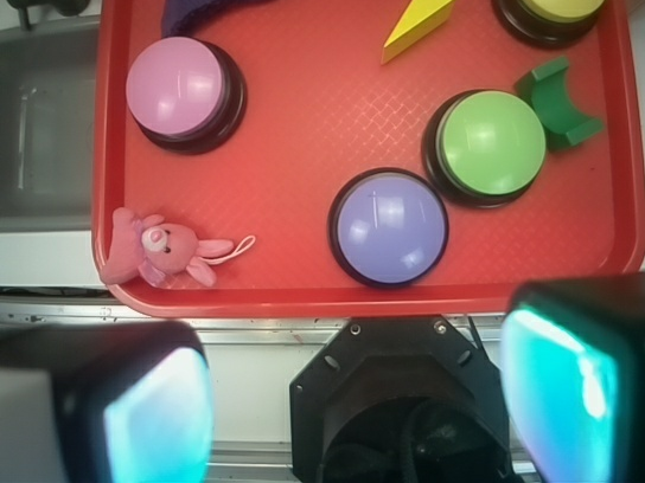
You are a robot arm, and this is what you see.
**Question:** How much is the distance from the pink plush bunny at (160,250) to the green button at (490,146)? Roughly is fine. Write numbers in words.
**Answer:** twenty-three centimetres

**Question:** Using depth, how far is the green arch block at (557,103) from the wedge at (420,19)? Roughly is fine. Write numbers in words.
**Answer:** twelve centimetres

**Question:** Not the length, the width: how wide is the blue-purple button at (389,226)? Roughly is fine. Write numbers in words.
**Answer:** eight centimetres

